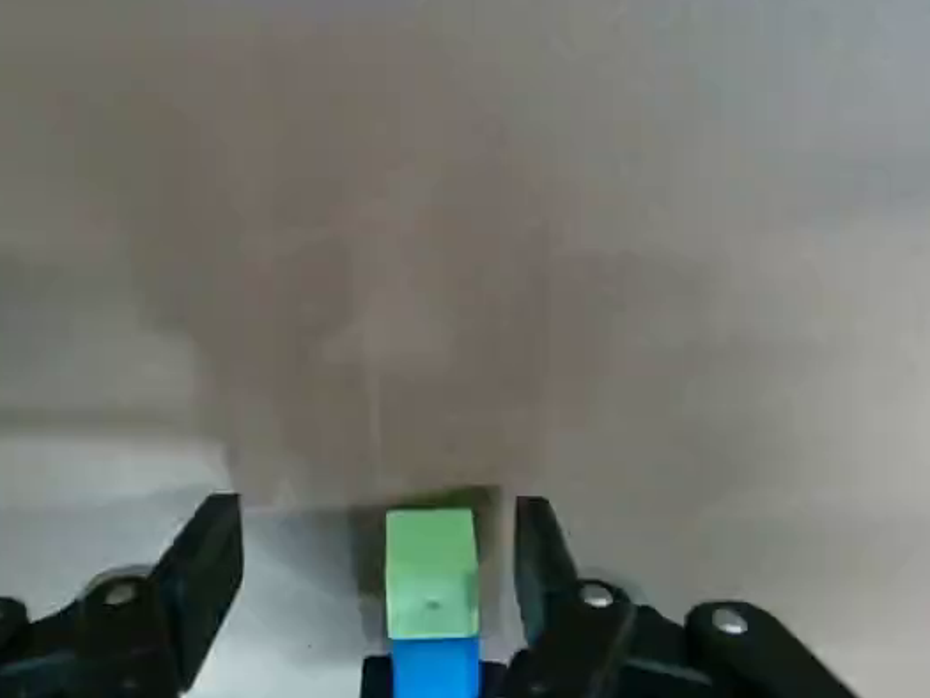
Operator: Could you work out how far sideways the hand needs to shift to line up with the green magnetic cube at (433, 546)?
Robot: right 1.2 cm
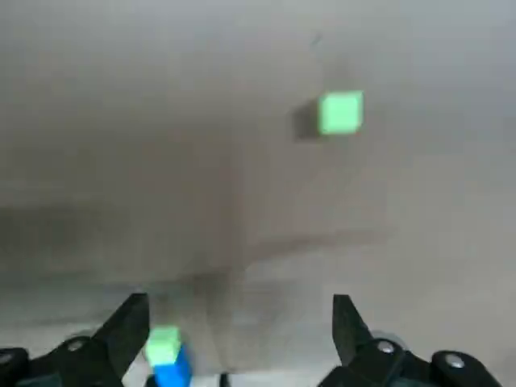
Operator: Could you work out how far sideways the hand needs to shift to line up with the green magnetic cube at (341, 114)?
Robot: right 5.8 cm
